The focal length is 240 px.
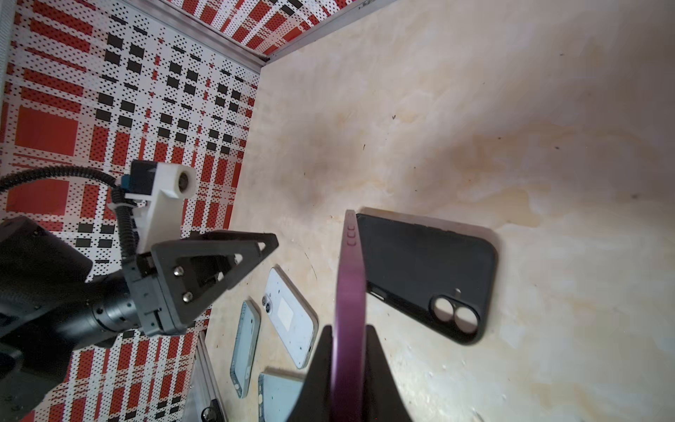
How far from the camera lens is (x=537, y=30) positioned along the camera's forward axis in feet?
0.56

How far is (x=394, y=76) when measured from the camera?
267 millimetres

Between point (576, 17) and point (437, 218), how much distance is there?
0.15 meters

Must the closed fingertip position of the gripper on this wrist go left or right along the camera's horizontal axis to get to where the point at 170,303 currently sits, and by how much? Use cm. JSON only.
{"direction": "left", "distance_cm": 13.4}

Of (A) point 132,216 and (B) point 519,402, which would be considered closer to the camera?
(B) point 519,402

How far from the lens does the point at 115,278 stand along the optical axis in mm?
221

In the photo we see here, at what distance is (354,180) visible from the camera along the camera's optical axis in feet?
0.96

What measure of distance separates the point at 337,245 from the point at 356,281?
0.791 feet

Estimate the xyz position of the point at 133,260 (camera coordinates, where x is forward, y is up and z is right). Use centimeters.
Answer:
(19.2, -4.1, -16.9)

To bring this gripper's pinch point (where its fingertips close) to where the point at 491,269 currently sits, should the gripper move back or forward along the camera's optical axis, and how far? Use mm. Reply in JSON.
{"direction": "forward", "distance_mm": 74}

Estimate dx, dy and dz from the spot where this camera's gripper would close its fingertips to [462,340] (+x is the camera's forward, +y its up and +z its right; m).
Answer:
(0.079, -0.042, 0.089)

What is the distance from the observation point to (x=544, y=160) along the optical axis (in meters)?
0.16

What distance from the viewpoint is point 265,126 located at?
525 mm

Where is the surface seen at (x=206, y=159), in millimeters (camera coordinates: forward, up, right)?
(621, 115, -357)

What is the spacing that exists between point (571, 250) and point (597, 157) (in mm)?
54

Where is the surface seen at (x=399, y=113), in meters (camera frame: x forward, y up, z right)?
(0.255, 0.094, 0.062)

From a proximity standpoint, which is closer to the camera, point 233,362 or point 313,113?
point 313,113

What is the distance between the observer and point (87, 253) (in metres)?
0.52

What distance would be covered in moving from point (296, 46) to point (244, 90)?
238mm

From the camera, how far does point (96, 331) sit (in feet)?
0.71

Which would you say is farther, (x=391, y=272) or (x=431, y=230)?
(x=391, y=272)

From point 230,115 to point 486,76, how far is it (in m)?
0.62

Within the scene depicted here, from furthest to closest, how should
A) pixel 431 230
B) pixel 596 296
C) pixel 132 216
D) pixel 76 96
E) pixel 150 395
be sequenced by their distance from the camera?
pixel 150 395
pixel 76 96
pixel 132 216
pixel 431 230
pixel 596 296

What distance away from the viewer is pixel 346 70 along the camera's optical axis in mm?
335

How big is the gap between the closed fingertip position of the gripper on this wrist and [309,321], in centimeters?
23.8

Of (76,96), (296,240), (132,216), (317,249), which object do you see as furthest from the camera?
(76,96)

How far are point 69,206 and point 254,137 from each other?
39.1 centimetres
